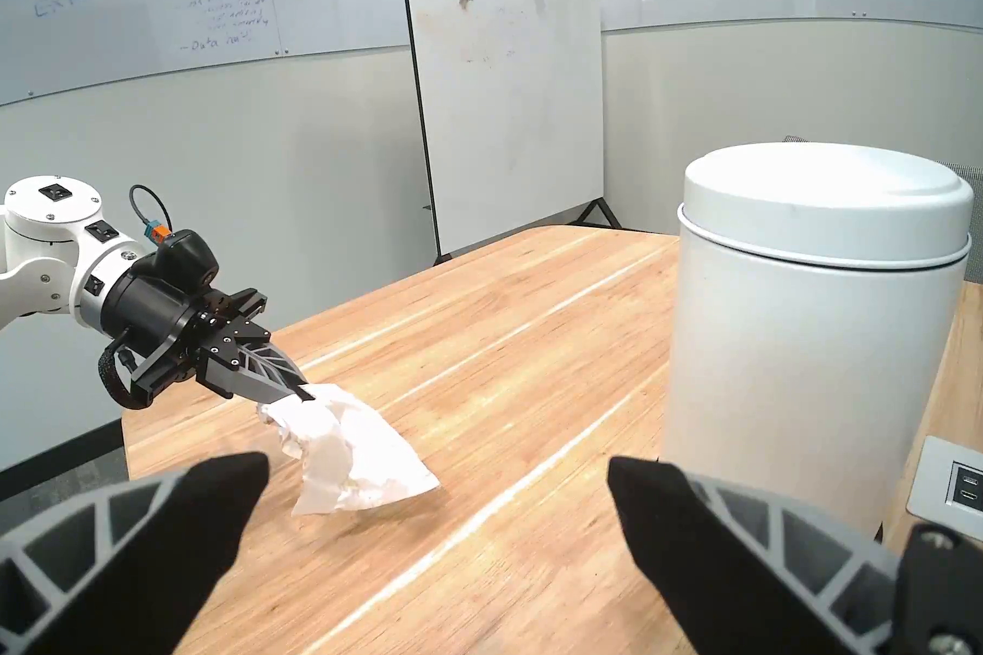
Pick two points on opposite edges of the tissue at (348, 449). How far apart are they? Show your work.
Real span ≈ 10.4 cm
Endpoints: (326, 383), (369, 509)
Span in the image = √((369 − 326)² + (509 − 383)²) = 133 px
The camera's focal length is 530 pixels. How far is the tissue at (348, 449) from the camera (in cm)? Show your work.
Distance from the camera = focal length × real span ÷ span in the image = 530 × 10.4 ÷ 133 = 41.4 cm
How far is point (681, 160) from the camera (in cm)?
267.6
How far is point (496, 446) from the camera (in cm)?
50.8
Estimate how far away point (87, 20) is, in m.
1.458
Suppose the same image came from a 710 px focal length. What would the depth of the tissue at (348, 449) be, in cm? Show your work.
Distance from the camera = focal length × real span ÷ span in the image = 710 × 10.4 ÷ 133 = 55.5 cm
